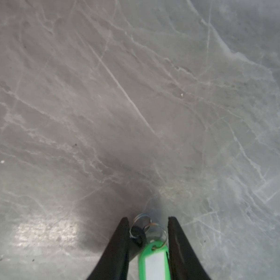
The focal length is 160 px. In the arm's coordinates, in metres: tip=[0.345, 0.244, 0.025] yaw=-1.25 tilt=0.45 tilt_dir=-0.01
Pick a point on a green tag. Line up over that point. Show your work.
Green tag: at (154, 259)
Spot straight below the gripper: (143, 213)
Offset right in the image ≈ 0.006 m
Offset up in the image ≈ -0.026 m
Image right, in the arm's axes = (cos(yaw), sin(yaw)) = (cos(-1.25), sin(-1.25)) = (0.315, -0.949)
Image up, in the arm's axes = (-sin(yaw), cos(yaw)) = (0.949, 0.315)
Move = offset right × image right + offset up × image up = 0.006 × (0.315, -0.949) + (-0.026) × (0.949, 0.315) = (-0.023, -0.014) m
Target = tip + move = (0.345, 0.244) + (-0.023, -0.014) = (0.322, 0.230) m
Length of the move = √((-0.023)² + (-0.014)²) = 0.027 m
Lined up already (within 0.02 m)? 0.027 ≥ 0.02, so no
